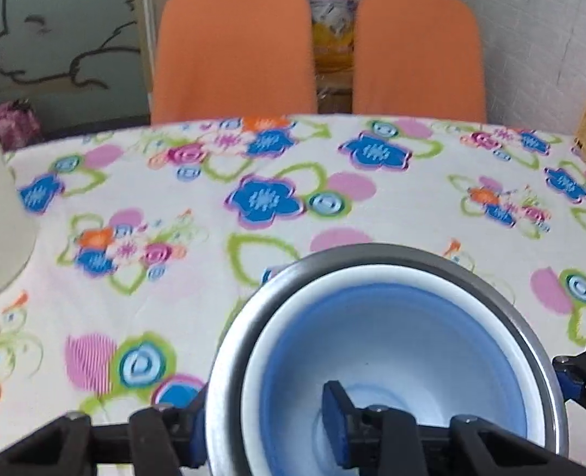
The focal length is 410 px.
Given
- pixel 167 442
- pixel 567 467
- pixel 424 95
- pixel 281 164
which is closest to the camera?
pixel 567 467

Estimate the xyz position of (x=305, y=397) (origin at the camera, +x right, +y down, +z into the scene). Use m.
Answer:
(0.005, 0.059, 0.143)

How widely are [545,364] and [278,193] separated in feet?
1.054

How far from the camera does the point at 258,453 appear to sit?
10.2 centimetres

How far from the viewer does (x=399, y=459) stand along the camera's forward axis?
71 mm

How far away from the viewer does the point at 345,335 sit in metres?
0.149

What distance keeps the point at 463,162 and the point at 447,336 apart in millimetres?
401

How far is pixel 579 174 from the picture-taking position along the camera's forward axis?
51.3 centimetres

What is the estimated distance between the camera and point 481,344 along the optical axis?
0.144 m

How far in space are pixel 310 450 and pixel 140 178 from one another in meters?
0.375

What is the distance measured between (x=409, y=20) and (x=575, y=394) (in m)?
0.978

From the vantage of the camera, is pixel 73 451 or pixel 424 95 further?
pixel 424 95

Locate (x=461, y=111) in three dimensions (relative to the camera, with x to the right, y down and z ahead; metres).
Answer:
(0.446, -0.349, 0.988)

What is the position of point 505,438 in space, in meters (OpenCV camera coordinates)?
(0.050, 0.045, 0.077)

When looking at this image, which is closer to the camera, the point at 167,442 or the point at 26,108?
the point at 167,442

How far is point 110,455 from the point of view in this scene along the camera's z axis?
8.2cm

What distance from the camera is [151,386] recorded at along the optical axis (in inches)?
9.99

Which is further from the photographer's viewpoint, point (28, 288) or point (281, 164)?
point (281, 164)

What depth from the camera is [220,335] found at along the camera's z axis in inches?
11.34

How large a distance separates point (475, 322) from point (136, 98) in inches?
60.70

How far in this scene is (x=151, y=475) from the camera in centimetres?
6.3

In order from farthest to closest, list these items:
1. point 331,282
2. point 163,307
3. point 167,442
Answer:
point 163,307 → point 331,282 → point 167,442
